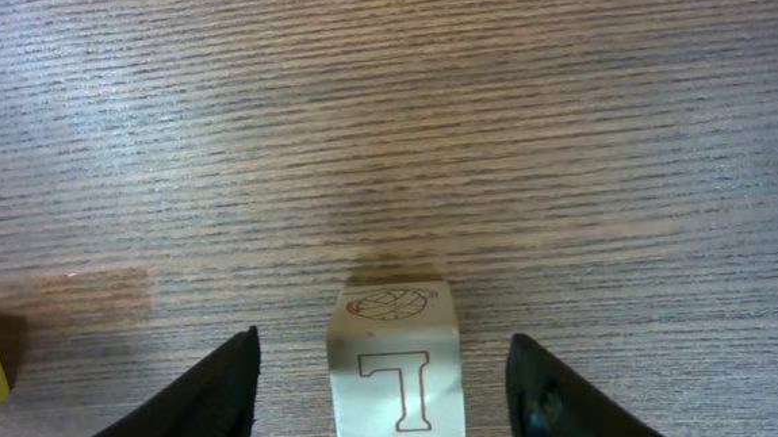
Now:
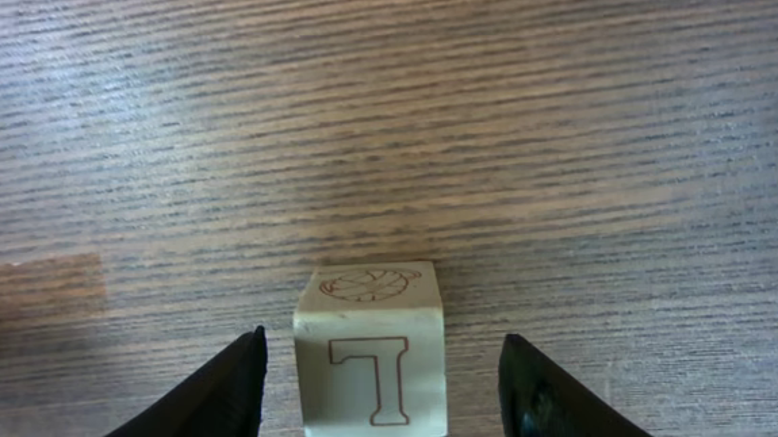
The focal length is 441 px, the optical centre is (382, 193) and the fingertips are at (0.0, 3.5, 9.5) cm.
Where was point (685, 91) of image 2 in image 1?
[683, 135]
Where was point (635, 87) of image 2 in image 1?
[638, 131]
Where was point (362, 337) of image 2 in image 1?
[388, 352]
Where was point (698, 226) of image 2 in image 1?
[694, 257]
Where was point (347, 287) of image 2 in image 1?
[372, 307]
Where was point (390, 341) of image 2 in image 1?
[412, 355]
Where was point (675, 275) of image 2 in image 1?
[673, 301]
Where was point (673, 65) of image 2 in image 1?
[672, 112]
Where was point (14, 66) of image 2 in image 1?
[80, 98]
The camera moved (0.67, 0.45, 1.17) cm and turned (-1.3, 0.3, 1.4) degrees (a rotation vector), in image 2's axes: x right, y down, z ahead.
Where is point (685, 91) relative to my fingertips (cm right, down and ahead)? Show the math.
Match in image 1: (683, 135)
Lens distortion: small
With the camera's turn undone = (683, 135) rotated by (1.3, -0.3, -1.4) degrees = (679, 118)
Parallax in y = 118 − 91 = 27 px
Pixels from centre = 118 − 193 = -75 px
Depth = (focal length × move down − pixels from centre × move ahead) / parallax = (441 × 0.45 − (-75) × 1.17) / 27 = (198.45 − (-87.75)) / 27 = 286.2 / 27 = 10.6 cm
Right of the camera = (x − centre x) × depth / focal length = (685 − 382) × 10.6 / 441 = 7.3 cm
Down from the camera = (y − centre y) × depth / focal length = (91 − 193) × 10.6 / 441 = -2.5 cm
From the fingertips = (right, down, depth) − fingertips = (7.3, -2.5, 10.6) − (0.0, 3.5, 9.5) = (7.3, -6.0, 1.1) cm
Is that point where the fingertips would close? no
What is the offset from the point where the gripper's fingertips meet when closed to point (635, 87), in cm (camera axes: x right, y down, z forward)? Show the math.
Match in image 1: (638, 131)
Lens distortion: small
With the camera's turn undone = (638, 131) rotated by (1.3, -0.3, -1.4) degrees = (634, 115)
Parallax in y = 115 − 87 = 28 px
Pixels from centre = 115 − 193 = -78 px
Depth = (focal length × move down − pixels from centre × move ahead) / parallax = (441 × 0.45 − (-78) × 1.17) / 28 = (198.45 − (-91.26)) / 28 = 289.71 / 28 = 10.3 cm
Right of the camera = (x − centre x) × depth / focal length = (635 − 382) × 10.3 / 441 = 5.9 cm
Down from the camera = (y − centre y) × depth / focal length = (87 − 193) × 10.3 / 441 = -2.5 cm
From the fingertips = (right, down, depth) − fingertips = (5.9, -2.5, 10.3) − (0.0, 3.5, 9.5) = (5.9, -6.0, 0.8) cm
Is that point where the fingertips would close? no
